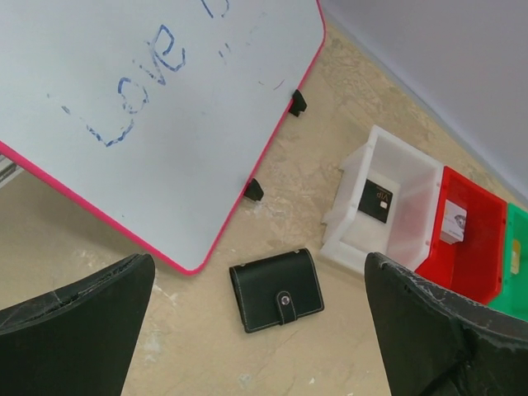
width of the black card holder near (274, 280)?
Options: 10.4 cm | 40.6 cm | 25.8 cm | 16.4 cm
-> 10.4 cm
Which is further off, the black card holder near (274, 280) or the red bin near (461, 266)?
Options: the black card holder | the red bin
-> the red bin
